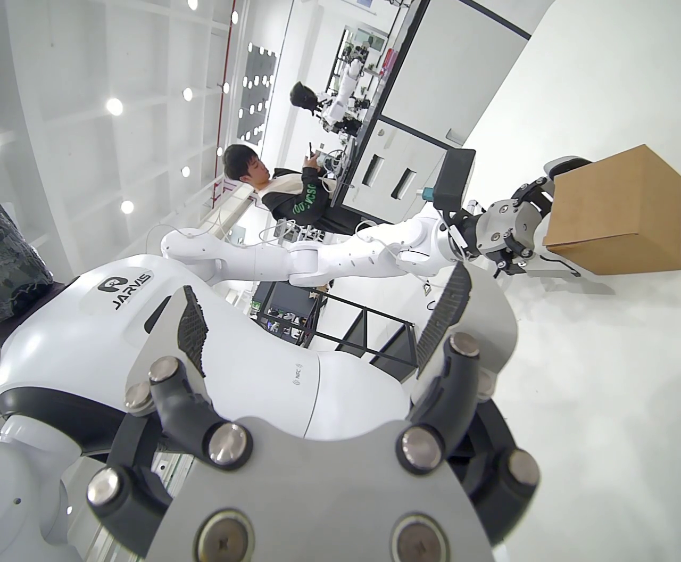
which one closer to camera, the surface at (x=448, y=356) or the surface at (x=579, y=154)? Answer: The surface at (x=448, y=356)
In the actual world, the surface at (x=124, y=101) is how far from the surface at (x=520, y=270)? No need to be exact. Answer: 18 feet
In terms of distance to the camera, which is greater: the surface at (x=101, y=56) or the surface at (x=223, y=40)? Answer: The surface at (x=223, y=40)
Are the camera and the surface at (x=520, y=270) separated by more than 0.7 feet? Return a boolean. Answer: True
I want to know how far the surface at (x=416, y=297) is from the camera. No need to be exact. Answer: 7 feet
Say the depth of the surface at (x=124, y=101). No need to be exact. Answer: 13 feet
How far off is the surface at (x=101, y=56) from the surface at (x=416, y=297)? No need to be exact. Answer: 17 feet
